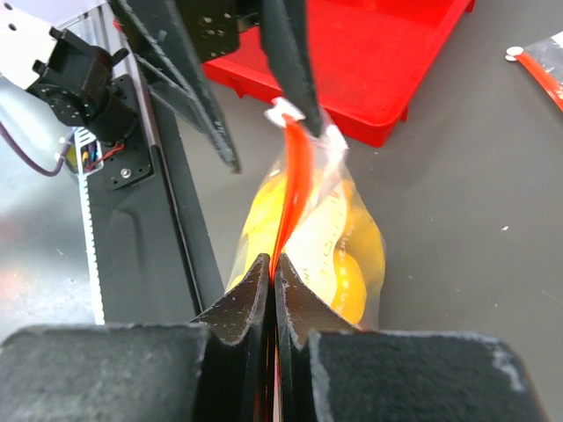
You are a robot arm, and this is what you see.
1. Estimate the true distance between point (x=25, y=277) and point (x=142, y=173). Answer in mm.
219
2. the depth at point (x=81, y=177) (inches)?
20.0
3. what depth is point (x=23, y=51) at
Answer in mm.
353
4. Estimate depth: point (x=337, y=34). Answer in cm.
47.7
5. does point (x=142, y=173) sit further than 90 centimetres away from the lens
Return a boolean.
False
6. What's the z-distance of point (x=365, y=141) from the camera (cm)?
40.9
